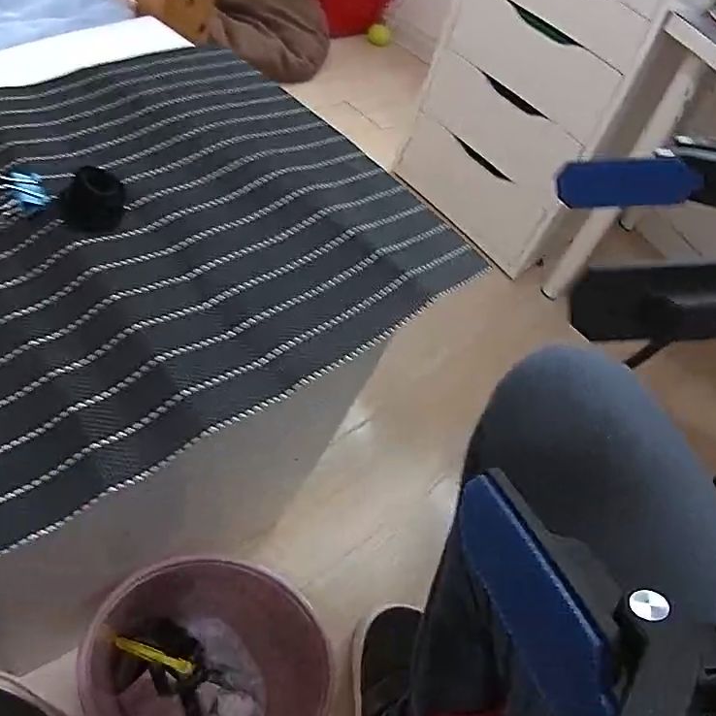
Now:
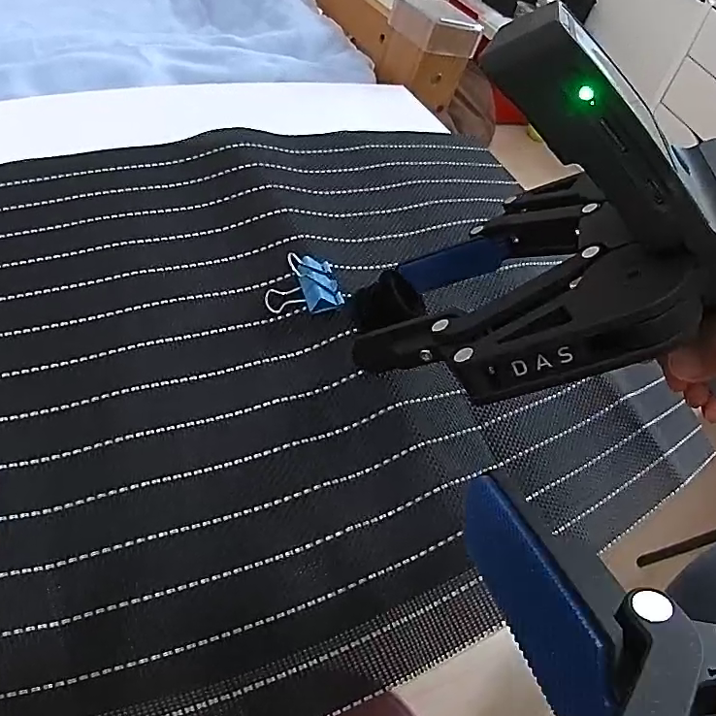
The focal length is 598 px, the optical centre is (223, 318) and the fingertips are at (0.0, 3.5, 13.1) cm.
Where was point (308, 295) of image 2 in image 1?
[17, 204]
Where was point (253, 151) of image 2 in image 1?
out of view
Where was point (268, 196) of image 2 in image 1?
out of view
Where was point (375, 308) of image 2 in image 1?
[77, 201]
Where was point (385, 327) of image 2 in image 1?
[92, 220]
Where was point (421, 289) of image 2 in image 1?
[125, 177]
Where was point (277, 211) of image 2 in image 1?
[4, 146]
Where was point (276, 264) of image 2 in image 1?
out of view
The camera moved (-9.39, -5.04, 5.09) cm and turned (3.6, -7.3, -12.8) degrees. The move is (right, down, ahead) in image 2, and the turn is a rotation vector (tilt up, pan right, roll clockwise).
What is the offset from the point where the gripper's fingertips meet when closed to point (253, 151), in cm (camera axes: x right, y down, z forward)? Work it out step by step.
Match in image 1: out of view, so can't triangulate
Depth ~ 34.0 cm
Right of the camera ~ 1.8 cm
Down from the camera ~ -9.7 cm
Offset = (right, down, depth) - fingertips = (1.8, -9.7, 34.0) - (0.0, 3.5, 13.1) = (1.8, -13.2, 20.9) cm
Is that point where the fingertips would close? no
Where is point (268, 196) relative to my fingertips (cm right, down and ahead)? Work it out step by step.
Match in image 1: out of view, so can't triangulate
Depth ~ 31.4 cm
Right of the camera = (x - centre x) * depth / focal length = (268 - 223) * 31.4 / 598 = 2.4 cm
Down from the camera = (y - centre y) * depth / focal length = (196 - 318) * 31.4 / 598 = -6.4 cm
Offset = (right, down, depth) - fingertips = (2.4, -6.4, 31.4) - (0.0, 3.5, 13.1) = (2.4, -9.9, 18.3) cm
Is that point where the fingertips would close? no
